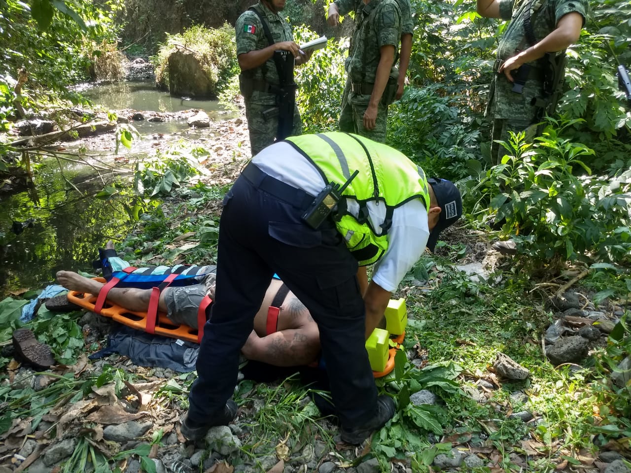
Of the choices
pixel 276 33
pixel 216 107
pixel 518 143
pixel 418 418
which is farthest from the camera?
pixel 216 107

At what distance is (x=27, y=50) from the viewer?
15.9 feet

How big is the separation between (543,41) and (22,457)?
385cm

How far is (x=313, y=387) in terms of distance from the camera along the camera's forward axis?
7.38ft

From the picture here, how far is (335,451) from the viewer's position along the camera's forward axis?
6.48ft

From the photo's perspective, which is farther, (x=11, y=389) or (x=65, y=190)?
(x=65, y=190)

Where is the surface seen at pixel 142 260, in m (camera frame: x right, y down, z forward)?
(-1.47, 0.20, 3.72)

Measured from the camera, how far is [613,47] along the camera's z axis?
396 centimetres

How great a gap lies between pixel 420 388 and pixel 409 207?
1.04m

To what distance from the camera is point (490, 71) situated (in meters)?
5.13

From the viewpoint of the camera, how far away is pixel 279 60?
12.8 ft

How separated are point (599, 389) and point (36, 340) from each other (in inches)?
118

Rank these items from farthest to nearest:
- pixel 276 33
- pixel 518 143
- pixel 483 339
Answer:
pixel 276 33 → pixel 518 143 → pixel 483 339

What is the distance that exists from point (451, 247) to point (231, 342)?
7.46 feet

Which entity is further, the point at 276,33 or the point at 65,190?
the point at 65,190

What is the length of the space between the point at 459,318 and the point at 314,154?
1668 mm

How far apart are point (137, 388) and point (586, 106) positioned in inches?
161

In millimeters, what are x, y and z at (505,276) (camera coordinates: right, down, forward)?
(1300, 276, 3018)

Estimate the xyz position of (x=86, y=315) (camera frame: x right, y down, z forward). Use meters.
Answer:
(-1.52, 0.52, 2.92)

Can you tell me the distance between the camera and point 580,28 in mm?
2961

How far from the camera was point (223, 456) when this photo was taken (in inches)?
77.4

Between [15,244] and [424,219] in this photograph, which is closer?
[424,219]

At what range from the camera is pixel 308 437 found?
2035 mm
